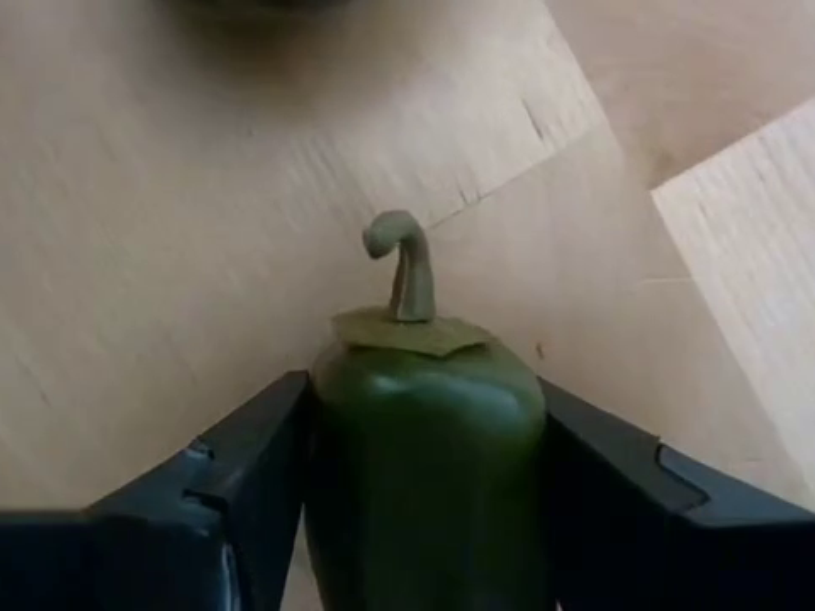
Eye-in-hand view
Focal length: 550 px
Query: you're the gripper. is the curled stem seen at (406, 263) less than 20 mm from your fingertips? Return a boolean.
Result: false
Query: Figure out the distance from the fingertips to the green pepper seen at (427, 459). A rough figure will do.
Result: ~3 cm
